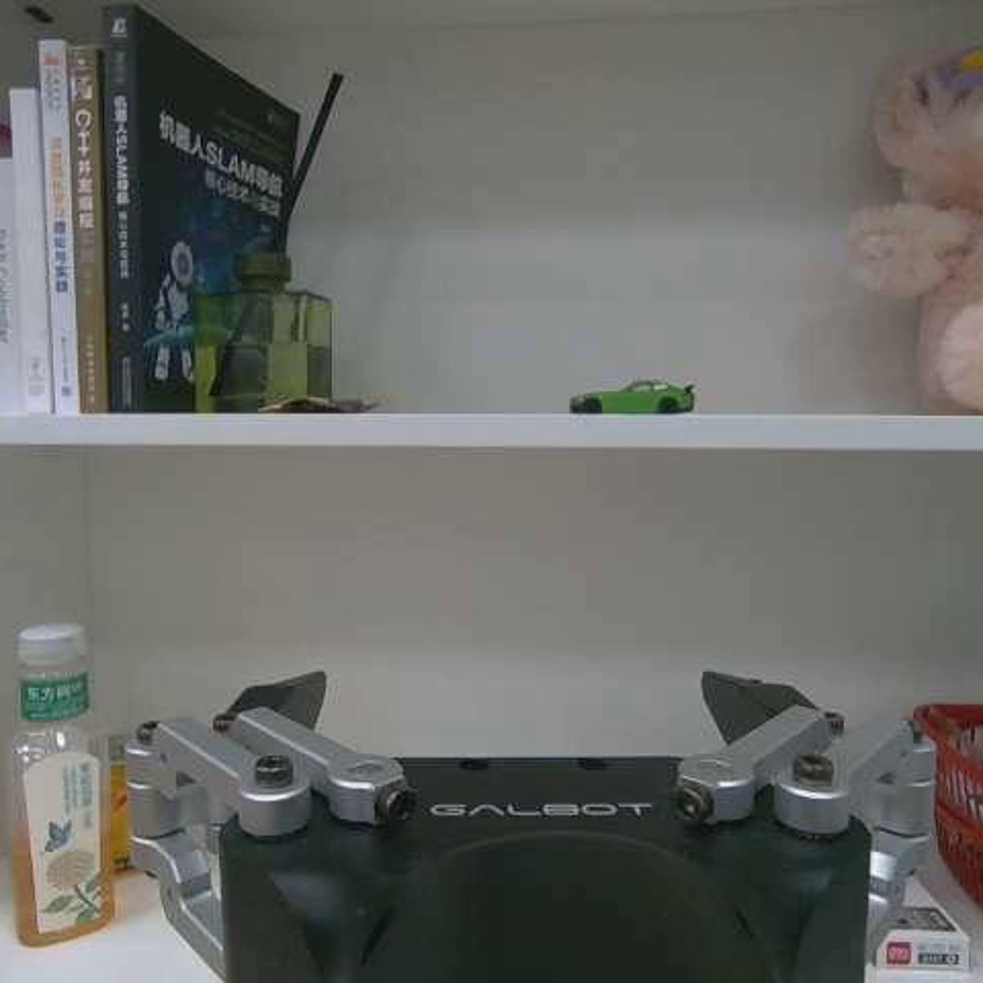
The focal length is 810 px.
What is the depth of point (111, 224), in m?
0.52
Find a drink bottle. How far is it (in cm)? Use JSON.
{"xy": [58, 787], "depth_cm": 51.7}
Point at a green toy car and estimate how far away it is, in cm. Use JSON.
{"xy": [631, 398], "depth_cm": 52.7}
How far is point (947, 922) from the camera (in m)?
0.51
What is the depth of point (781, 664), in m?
0.68
